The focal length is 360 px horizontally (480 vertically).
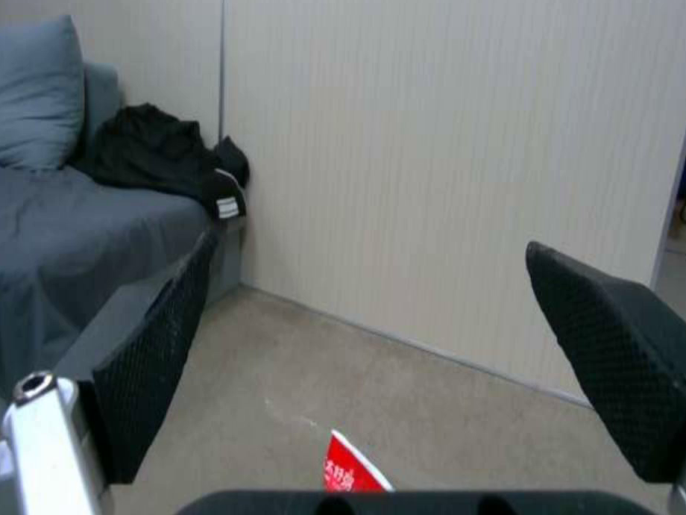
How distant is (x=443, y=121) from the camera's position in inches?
39.89

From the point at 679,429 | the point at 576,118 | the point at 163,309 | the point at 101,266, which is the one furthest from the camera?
the point at 576,118

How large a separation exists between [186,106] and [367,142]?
0.685m

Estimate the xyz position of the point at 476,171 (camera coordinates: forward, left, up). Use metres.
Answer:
(1.000, -0.369, 0.178)

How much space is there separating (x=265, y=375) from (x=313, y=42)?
0.751 meters

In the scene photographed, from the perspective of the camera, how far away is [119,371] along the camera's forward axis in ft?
0.244

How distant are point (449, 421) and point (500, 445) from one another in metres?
0.117

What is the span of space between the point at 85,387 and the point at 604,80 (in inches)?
43.36

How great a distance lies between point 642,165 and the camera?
0.862 meters

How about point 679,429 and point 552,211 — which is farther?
point 552,211

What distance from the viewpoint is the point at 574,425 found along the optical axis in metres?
0.899

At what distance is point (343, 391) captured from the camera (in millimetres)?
917

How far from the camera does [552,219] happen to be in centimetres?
94.7

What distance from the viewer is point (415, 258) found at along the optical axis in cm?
109.9

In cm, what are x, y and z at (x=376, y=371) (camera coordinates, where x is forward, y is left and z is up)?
(100.8, -9.2, -23.7)

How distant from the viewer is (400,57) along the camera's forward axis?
1029mm

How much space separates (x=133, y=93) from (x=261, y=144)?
57.1 cm

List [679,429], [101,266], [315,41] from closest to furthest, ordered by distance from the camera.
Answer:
[679,429] < [101,266] < [315,41]

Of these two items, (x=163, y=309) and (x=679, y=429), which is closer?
(x=679, y=429)

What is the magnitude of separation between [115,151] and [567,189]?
132.3 cm

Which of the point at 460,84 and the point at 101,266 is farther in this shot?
the point at 460,84

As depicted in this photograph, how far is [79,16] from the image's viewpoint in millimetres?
1419

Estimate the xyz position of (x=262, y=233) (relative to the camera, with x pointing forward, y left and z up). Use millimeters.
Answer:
(1288, 283, 62)
